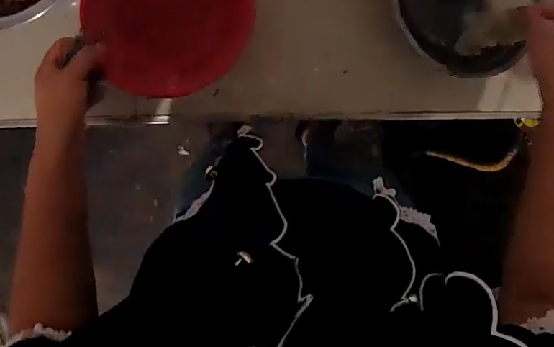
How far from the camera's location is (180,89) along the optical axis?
1.610 ft

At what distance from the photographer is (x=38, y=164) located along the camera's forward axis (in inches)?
14.46

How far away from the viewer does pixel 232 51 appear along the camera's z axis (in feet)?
1.48

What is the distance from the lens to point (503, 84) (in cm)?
55.1

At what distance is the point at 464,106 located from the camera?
558 millimetres

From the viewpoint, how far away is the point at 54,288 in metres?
0.38

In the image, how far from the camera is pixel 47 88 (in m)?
0.38

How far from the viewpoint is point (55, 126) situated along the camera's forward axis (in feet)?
1.20

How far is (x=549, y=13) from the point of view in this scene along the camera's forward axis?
0.36 meters
